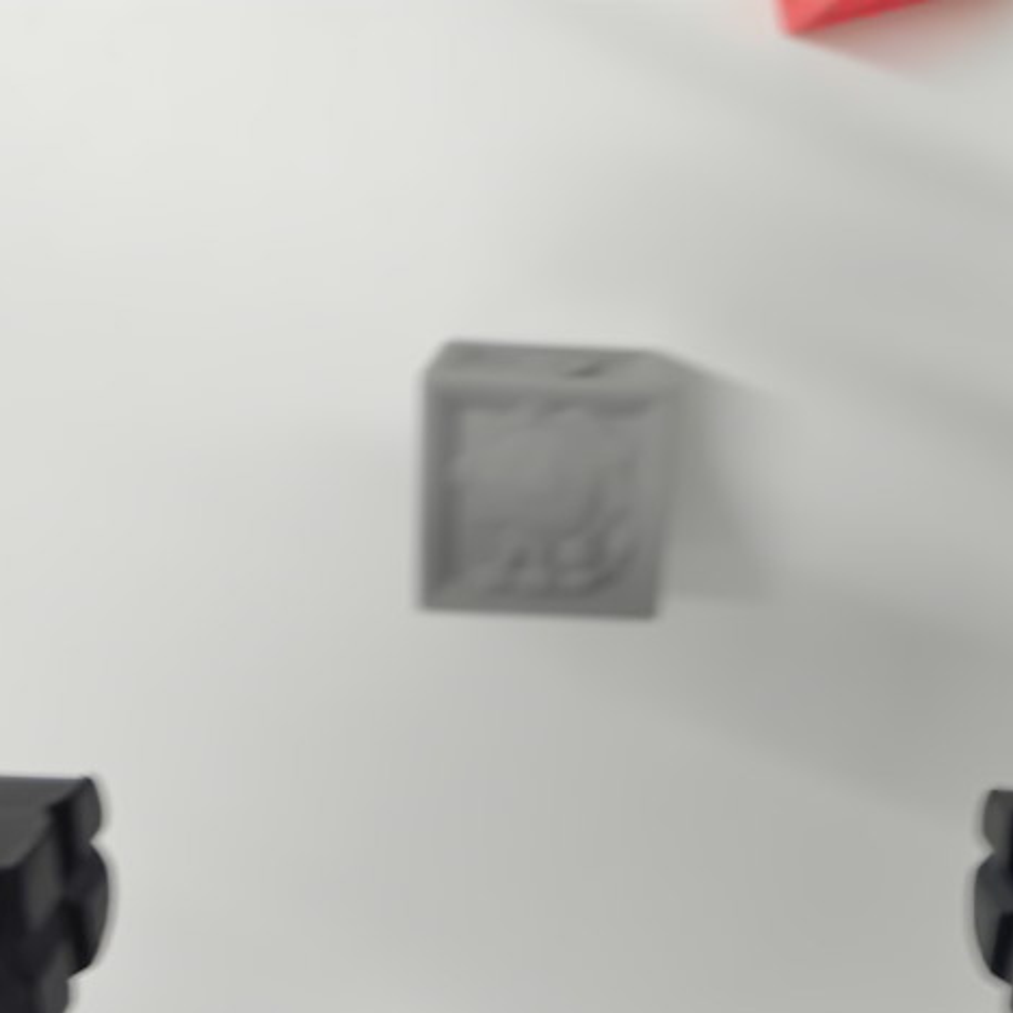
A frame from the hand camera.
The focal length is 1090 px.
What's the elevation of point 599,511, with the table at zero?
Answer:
Approximately 50mm
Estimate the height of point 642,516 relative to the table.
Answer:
Approximately 49mm
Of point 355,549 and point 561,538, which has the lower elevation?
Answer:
Point 355,549
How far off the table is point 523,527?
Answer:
Approximately 50mm
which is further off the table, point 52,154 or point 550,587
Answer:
Point 550,587
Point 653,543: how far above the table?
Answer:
Approximately 49mm
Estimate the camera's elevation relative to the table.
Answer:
Approximately 276mm
